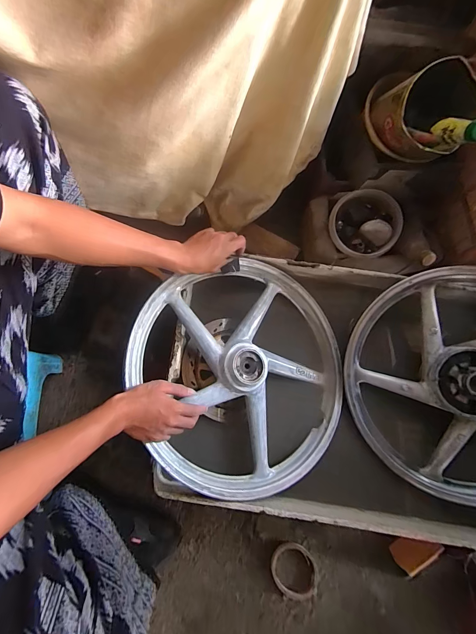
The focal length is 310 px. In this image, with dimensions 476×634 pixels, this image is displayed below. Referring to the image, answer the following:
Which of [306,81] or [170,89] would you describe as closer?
[170,89]

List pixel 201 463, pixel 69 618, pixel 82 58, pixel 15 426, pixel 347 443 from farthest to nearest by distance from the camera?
1. pixel 347 443
2. pixel 201 463
3. pixel 15 426
4. pixel 82 58
5. pixel 69 618

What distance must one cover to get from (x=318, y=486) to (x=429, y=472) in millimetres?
222

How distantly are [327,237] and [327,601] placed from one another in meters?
0.73

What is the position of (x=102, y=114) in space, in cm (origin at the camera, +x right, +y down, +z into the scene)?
(-20.9, -31.1, 44.4)

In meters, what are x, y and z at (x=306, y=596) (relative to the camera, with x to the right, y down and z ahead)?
(0.118, 0.503, 0.616)

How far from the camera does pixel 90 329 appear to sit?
0.73 m

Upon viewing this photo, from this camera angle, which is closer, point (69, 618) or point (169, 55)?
point (69, 618)

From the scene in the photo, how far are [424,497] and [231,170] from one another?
0.81m

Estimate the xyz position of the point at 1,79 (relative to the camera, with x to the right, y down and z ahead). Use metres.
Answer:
(-0.298, -0.299, 0.352)

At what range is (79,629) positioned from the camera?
31.8 centimetres

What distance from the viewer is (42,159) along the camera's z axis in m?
0.42

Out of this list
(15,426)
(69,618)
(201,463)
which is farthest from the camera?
(201,463)

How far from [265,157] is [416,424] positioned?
37.88 inches

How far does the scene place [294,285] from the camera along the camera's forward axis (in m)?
0.70

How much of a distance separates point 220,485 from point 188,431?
0.14m

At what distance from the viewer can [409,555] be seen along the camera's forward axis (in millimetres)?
649

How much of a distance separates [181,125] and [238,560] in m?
0.79

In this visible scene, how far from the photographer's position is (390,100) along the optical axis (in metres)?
0.60

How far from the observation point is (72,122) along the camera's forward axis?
1.496ft

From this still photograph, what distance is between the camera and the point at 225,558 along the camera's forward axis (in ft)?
2.04

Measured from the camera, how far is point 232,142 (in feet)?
2.04
